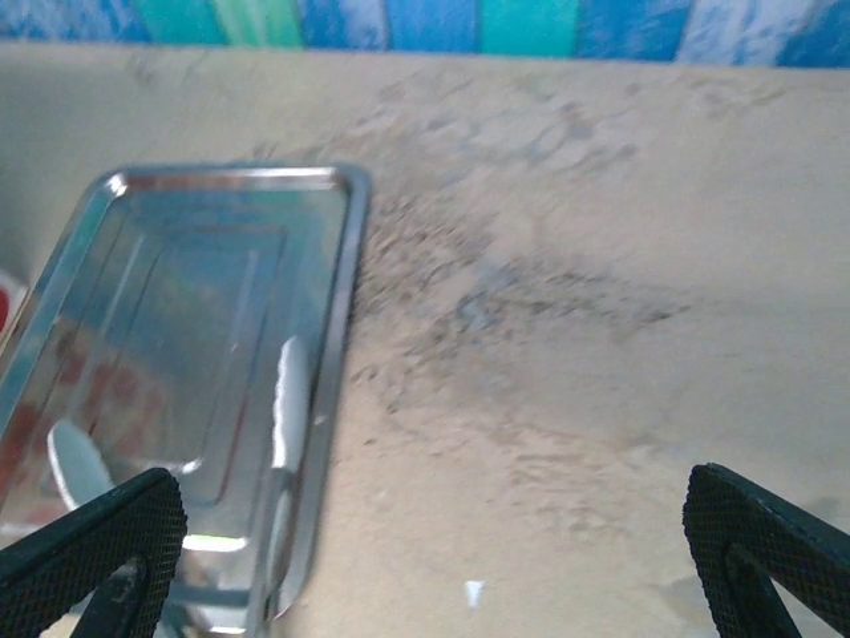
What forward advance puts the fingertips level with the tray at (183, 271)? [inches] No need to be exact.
12 inches

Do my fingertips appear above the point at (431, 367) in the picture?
no

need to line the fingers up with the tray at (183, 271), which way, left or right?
left

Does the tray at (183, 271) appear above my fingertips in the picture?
yes

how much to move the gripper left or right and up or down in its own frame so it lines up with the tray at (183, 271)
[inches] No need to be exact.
8 inches to the left / 4 inches down

